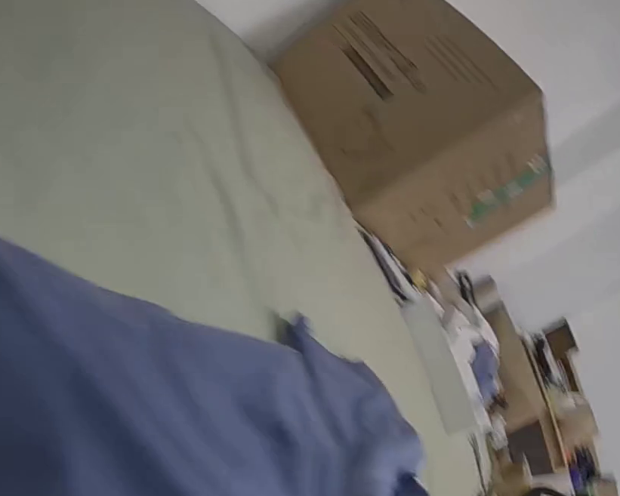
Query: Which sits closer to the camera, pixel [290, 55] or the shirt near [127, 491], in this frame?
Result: shirt near [127, 491]
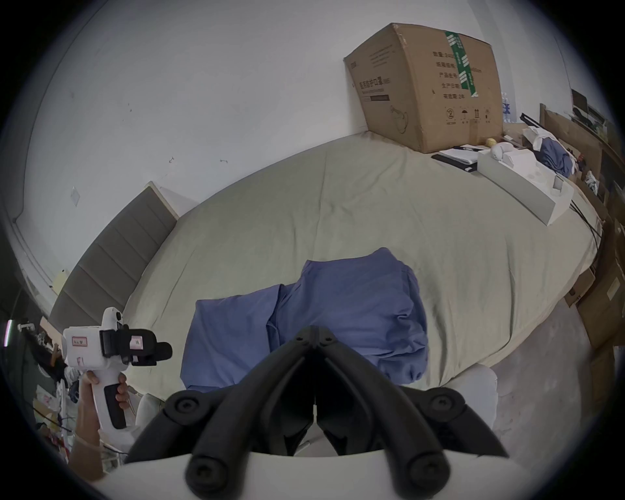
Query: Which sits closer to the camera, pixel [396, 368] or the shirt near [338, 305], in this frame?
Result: pixel [396, 368]
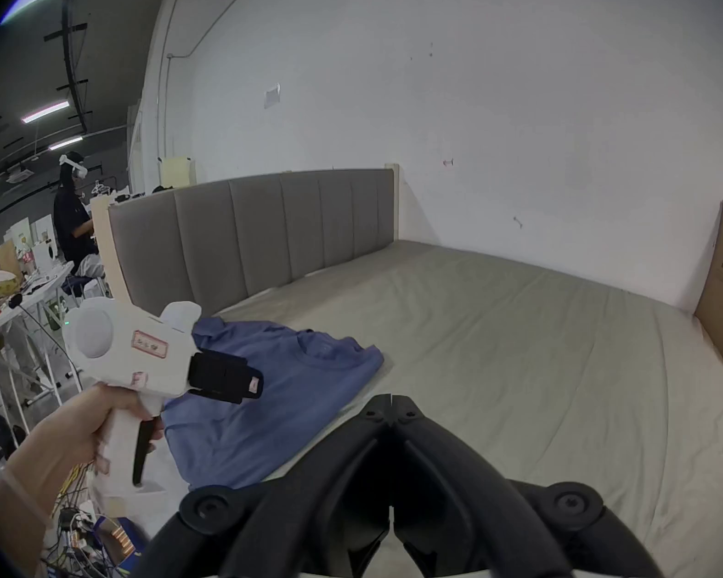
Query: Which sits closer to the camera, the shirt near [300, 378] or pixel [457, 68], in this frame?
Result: shirt near [300, 378]
